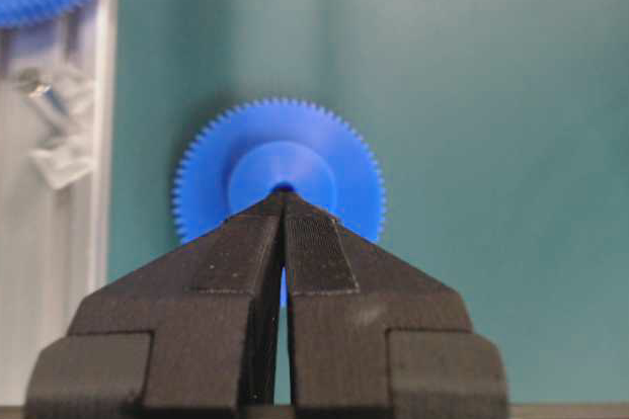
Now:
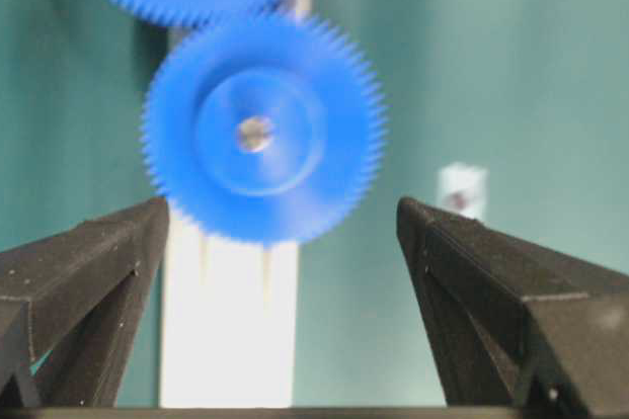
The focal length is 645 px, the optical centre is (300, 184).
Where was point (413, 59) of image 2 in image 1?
[233, 58]
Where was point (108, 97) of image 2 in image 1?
out of view
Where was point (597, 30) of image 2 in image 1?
[395, 34]
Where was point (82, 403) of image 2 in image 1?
on the gripper
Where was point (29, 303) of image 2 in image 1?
on the gripper
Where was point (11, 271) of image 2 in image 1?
on the gripper
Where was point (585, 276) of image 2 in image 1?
on the gripper
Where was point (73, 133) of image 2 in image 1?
out of view
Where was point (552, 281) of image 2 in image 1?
on the gripper
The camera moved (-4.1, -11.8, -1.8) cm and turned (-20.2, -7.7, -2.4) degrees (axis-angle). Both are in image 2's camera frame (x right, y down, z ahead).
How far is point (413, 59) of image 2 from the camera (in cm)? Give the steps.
Same point in image 1: (233, 58)
Lens distortion: small
Without the rotation = (233, 58) rotated by (20.2, 7.7, 2.4) degrees = (329, -208)
Shift in y = -208 − 59 = -267 px
Pixels from centre = -208 − 184 = -392 px
Depth = (focal length × move down − pixels from centre × move ahead) ÷ shift = (645 × (-11.8) − (-392) × (-1.8)) ÷ (-267) = (-7611 − 705.6) ÷ (-267) = -8316.6 ÷ (-267) = 31.1 cm
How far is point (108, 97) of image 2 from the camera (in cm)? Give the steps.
Same point in image 1: out of view, so can't triangulate
Depth ≈ 32.7 cm
